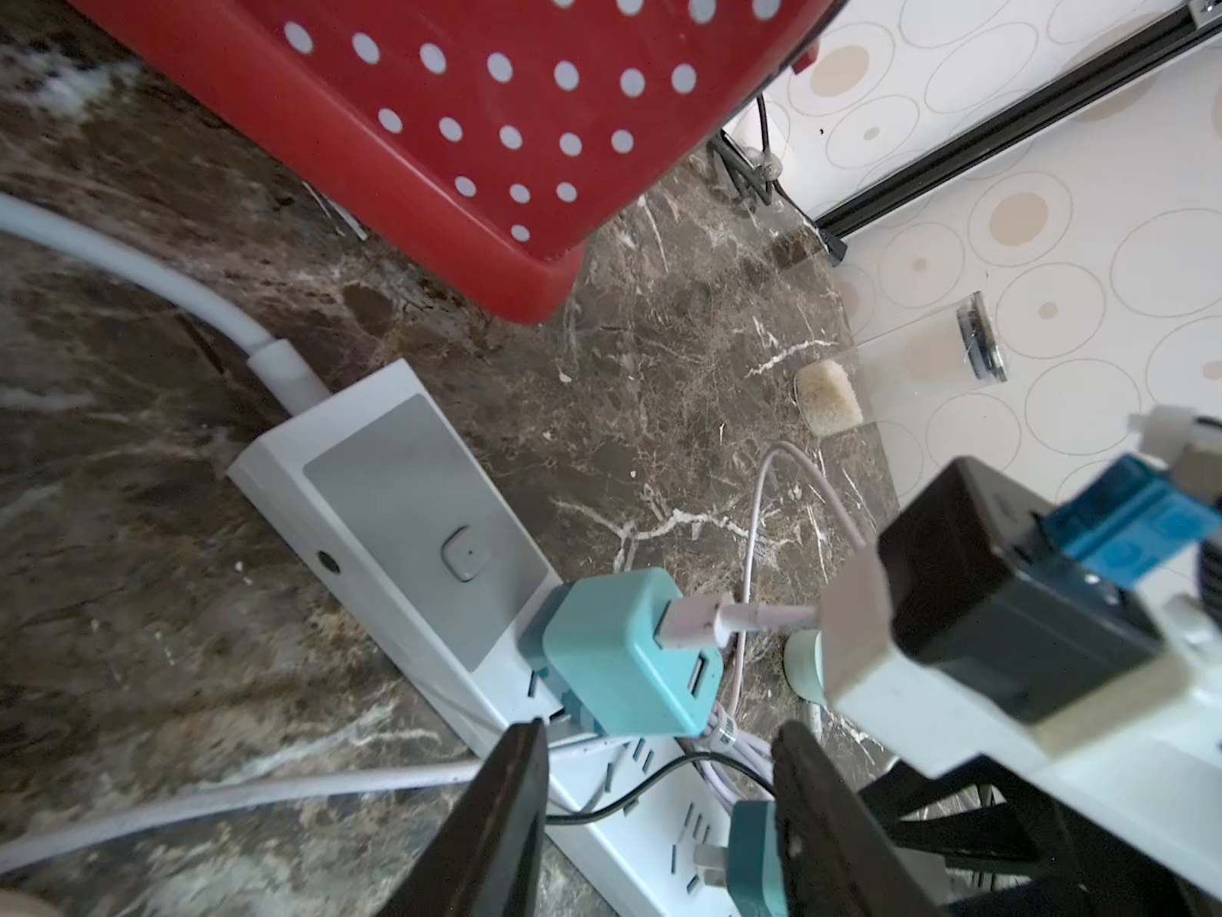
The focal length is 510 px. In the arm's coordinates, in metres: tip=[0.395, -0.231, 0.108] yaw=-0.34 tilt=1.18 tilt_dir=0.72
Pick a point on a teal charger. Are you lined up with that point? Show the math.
Teal charger: pixel (644, 689)
Going straight down, the gripper lands at: (410, 744)
Offset right in the image ≈ 0.027 m
Offset up in the image ≈ 0.012 m
Image right, in the arm's axes = (cos(yaw), sin(yaw)) = (cos(-0.34), sin(-0.34)) = (0.943, -0.333)
Image up, in the arm's axes = (-sin(yaw), cos(yaw)) = (0.333, 0.943)
Move = offset right × image right + offset up × image up = 0.027 × (0.943, -0.333) + 0.012 × (0.333, 0.943) = (0.029, 0.002) m
Goal = tip + move = (0.395, -0.231) + (0.029, 0.002) = (0.424, -0.229) m
Length of the move = √(0.029² + 0.002²) = 0.029 m
Lined up (within 0.02 m)? 0.029 ≥ 0.02, so no
